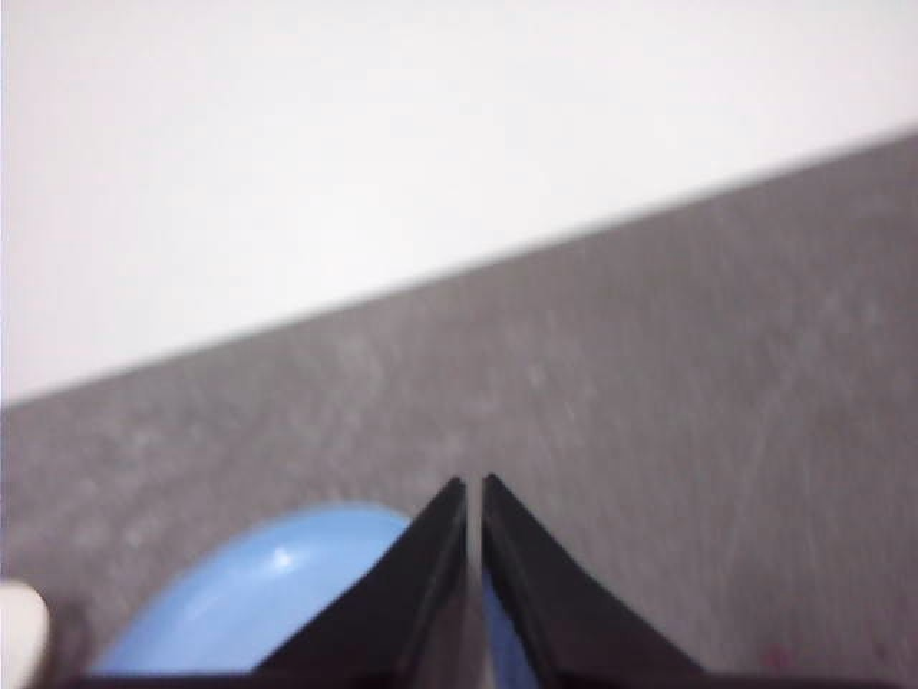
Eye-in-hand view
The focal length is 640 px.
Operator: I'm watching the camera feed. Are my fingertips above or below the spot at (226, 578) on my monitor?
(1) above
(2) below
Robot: (1) above
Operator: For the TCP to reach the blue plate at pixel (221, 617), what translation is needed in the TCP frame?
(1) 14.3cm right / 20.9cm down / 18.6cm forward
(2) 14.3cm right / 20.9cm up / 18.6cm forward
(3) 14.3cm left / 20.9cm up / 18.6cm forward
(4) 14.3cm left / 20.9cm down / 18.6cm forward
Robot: (4) 14.3cm left / 20.9cm down / 18.6cm forward
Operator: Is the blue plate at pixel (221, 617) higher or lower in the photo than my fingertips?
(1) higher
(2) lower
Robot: (2) lower
